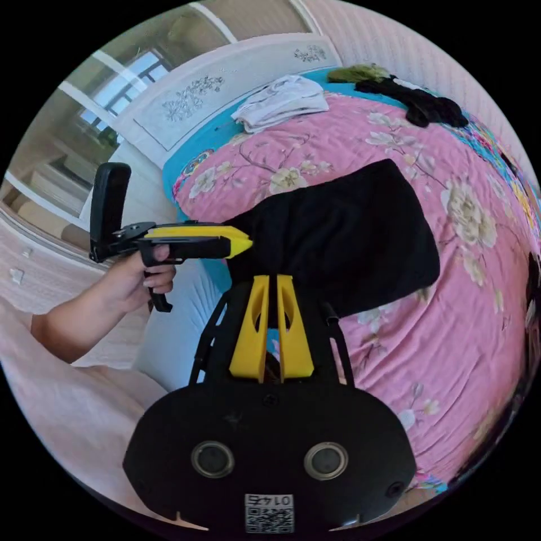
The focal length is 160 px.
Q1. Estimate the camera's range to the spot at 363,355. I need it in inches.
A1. Approximately 6.9 inches.

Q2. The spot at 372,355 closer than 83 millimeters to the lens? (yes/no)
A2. No.

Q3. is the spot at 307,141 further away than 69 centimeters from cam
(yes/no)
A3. No.

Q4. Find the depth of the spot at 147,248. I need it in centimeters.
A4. Approximately 12.9 centimeters.

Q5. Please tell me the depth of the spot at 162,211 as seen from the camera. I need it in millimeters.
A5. Approximately 987 millimeters.

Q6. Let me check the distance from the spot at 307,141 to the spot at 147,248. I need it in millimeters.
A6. Approximately 410 millimeters.

